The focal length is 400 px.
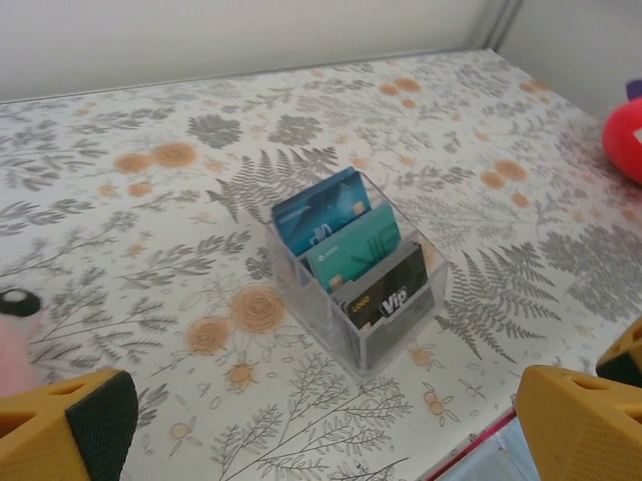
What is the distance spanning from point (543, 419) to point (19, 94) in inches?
22.57

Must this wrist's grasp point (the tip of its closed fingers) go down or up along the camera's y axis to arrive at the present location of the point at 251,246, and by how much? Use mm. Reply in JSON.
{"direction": "up", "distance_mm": 30}

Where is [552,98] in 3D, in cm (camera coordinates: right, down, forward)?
(38.2, -23.1, 63.5)

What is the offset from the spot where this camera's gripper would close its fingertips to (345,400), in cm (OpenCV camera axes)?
(1.8, 7.3, 17.3)

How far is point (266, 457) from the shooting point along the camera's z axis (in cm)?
23.6

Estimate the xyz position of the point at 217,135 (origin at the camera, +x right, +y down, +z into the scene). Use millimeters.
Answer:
(-108, -114, 427)

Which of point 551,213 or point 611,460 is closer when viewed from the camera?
point 611,460

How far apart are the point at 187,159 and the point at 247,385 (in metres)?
0.237

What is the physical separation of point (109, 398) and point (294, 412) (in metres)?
0.192

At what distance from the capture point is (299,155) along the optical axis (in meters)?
0.429

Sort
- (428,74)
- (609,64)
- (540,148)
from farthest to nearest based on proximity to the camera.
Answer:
(609,64), (428,74), (540,148)

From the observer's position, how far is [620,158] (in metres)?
0.487

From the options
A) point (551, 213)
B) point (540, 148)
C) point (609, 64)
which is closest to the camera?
point (551, 213)

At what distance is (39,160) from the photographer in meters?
0.361

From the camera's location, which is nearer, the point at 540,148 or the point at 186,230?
the point at 186,230

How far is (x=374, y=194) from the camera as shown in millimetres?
320

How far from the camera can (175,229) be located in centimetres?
33.6

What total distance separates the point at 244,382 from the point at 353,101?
0.392 meters

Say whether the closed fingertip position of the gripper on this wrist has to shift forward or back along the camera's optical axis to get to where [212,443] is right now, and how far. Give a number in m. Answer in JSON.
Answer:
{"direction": "forward", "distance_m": 0.143}

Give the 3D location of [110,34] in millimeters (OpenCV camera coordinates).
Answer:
(-242, -243, 459)

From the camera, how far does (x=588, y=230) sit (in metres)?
0.428

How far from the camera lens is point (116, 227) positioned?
1.072 ft

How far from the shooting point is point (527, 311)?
1.122 feet

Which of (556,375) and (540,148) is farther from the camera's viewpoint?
(540,148)

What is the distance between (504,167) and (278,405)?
0.391 m

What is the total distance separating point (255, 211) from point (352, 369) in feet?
0.554

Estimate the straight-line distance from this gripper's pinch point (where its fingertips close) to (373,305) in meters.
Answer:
0.182
